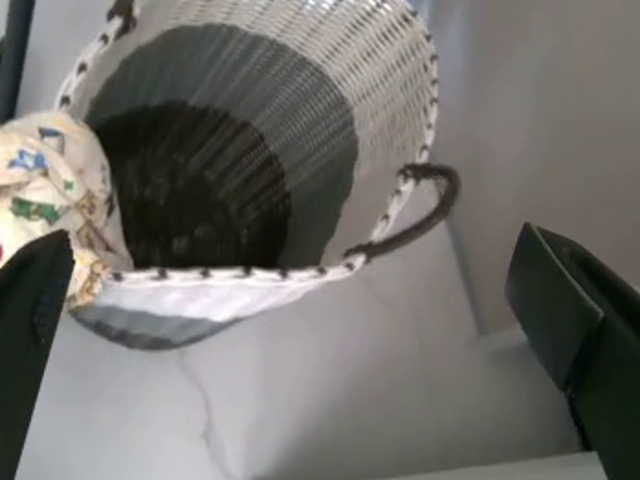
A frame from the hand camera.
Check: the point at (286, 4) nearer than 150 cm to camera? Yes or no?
yes
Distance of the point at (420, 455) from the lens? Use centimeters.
~105.0 cm
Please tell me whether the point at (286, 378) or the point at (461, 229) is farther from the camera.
the point at (461, 229)
